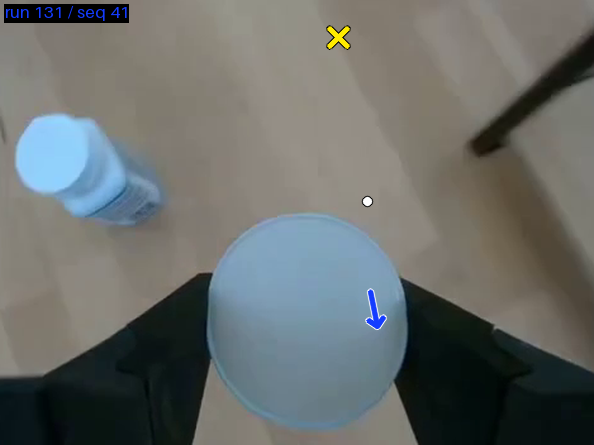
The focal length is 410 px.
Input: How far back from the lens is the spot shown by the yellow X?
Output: Close to 26.8 cm.
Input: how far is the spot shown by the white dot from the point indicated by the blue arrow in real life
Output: That's roughly 17.1 cm.
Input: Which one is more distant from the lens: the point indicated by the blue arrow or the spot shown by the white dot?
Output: My answer is the spot shown by the white dot.
